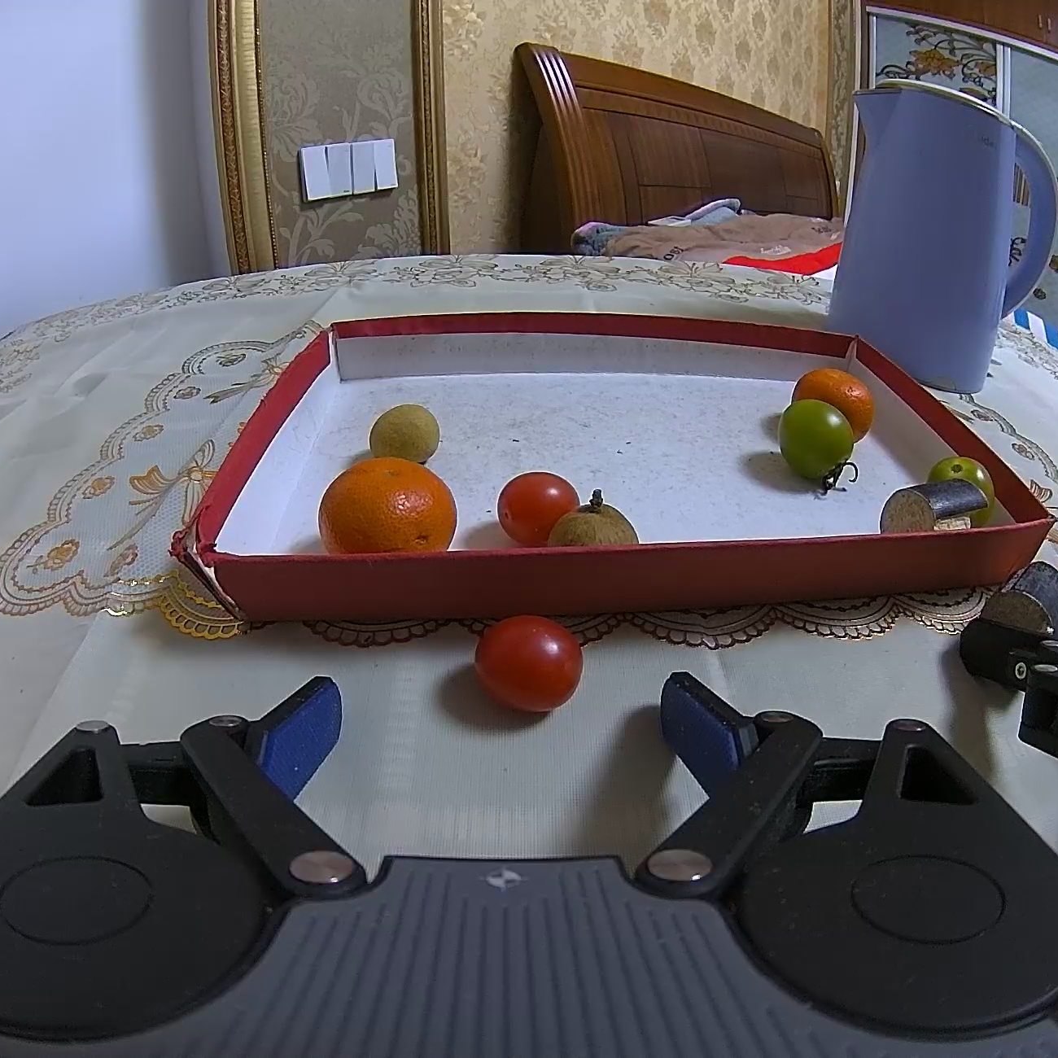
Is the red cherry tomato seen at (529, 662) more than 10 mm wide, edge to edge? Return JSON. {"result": true}
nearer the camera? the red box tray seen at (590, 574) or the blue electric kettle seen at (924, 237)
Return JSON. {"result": "red box tray"}
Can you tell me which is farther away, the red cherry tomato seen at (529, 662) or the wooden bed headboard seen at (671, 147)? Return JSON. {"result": "wooden bed headboard"}
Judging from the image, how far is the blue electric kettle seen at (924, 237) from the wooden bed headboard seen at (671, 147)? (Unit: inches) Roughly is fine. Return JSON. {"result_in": 48}
